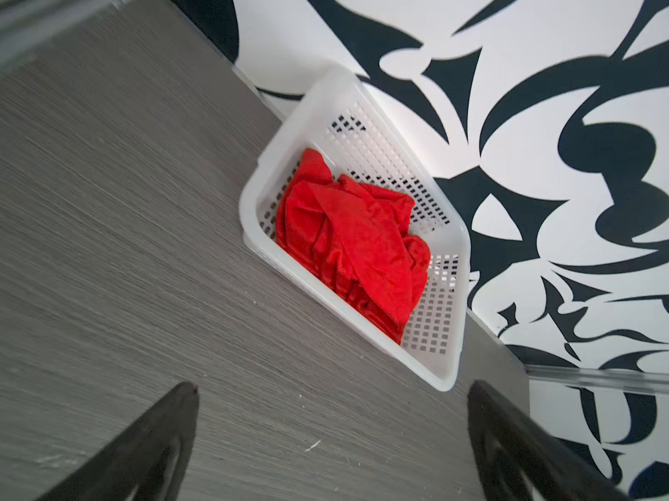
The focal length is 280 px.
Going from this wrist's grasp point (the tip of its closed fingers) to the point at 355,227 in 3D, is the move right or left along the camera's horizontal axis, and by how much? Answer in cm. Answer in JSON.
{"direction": "right", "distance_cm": 3.1}

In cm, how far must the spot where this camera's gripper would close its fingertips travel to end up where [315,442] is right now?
30.3

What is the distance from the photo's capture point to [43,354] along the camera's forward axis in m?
0.212

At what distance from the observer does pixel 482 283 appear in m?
0.625

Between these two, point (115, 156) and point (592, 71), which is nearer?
point (115, 156)

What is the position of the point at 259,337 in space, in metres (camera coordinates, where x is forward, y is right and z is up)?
(0.325, -0.086, -0.094)

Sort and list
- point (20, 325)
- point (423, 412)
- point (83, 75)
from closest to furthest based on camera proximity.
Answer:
1. point (20, 325)
2. point (83, 75)
3. point (423, 412)

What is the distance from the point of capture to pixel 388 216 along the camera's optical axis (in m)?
0.444

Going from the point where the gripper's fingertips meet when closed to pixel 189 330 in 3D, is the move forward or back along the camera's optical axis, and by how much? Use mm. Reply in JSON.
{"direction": "forward", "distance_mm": 183}

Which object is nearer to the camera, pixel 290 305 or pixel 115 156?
pixel 115 156

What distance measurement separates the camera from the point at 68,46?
0.255 m

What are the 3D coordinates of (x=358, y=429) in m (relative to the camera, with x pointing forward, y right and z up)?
(0.392, 0.033, -0.228)

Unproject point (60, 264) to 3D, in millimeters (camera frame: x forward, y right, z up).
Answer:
(227, -226, -11)

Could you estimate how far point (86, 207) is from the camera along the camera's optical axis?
0.244 meters

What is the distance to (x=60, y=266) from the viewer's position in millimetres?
227

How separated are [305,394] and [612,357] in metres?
0.778

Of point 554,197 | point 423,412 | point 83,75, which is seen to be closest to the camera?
point 83,75

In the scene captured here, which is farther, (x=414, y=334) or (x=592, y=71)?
(x=414, y=334)

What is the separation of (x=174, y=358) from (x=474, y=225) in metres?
0.488

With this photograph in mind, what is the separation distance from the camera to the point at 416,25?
0.308 metres

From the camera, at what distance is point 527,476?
2.77 inches

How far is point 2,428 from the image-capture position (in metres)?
0.194

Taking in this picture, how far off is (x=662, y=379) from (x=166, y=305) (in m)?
1.026

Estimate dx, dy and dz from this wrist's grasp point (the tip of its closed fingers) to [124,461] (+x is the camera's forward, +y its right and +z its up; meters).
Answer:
(-0.031, -0.045, 0.003)

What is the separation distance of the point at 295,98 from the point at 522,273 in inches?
20.59

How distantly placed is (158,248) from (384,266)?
28.0 centimetres

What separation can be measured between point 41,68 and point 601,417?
116.4 cm
